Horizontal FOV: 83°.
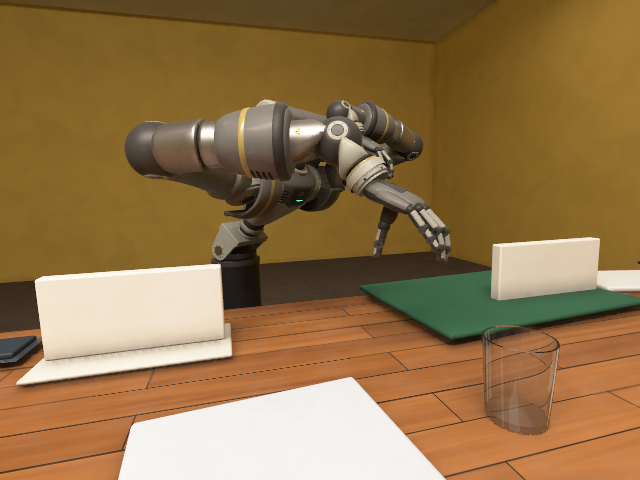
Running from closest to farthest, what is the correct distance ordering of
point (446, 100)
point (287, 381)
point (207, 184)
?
1. point (287, 381)
2. point (207, 184)
3. point (446, 100)

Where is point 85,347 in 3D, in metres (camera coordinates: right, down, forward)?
(-0.355, 0.163, 0.547)

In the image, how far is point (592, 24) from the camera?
3260mm

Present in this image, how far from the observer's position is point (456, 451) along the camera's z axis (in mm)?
345

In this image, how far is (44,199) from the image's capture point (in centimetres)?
451.6

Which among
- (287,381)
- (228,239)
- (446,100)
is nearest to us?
(287,381)

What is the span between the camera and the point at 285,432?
361 mm

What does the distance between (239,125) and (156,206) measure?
4825 millimetres

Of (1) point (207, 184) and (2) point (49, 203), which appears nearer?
(1) point (207, 184)

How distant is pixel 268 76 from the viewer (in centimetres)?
503.4

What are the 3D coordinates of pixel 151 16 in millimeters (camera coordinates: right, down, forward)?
(-2136, -2834, 4583)

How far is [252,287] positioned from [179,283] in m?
0.639

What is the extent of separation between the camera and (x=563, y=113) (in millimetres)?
3583

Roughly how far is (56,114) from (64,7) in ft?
4.037

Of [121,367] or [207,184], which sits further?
[207,184]

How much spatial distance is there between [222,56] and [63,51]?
1871 mm

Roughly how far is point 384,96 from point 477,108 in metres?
1.396

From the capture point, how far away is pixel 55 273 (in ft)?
15.232

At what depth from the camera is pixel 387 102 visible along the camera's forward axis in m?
5.527

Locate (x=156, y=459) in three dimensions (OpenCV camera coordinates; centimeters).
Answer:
(-14.8, 19.9, 32.8)

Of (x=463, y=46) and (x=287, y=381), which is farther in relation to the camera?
(x=463, y=46)

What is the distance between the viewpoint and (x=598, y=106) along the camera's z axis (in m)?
3.250

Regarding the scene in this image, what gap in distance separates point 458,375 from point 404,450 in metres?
0.190
